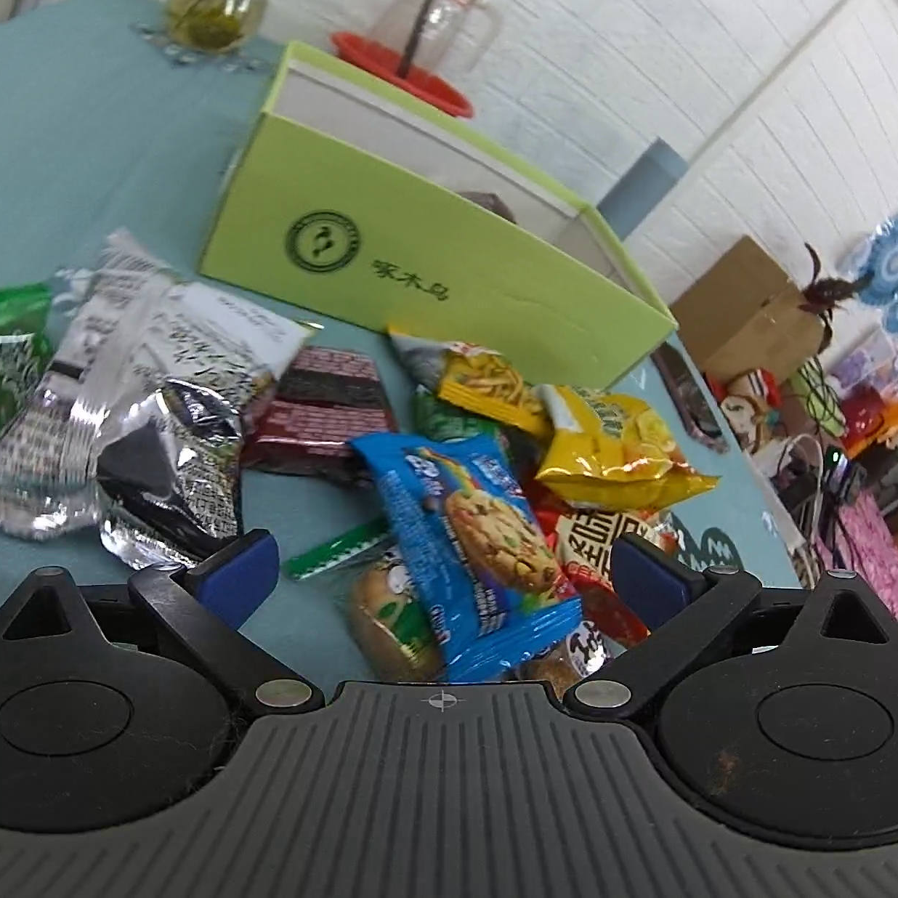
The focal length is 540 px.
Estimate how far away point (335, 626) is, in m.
0.177
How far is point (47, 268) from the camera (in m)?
0.185
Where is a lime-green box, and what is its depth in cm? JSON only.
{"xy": [343, 217], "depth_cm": 23.4}
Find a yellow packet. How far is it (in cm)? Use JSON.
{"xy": [472, 378], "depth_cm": 24.8}
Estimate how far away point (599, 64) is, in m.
0.628
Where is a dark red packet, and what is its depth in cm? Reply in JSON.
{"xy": [330, 401], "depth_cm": 20.4}
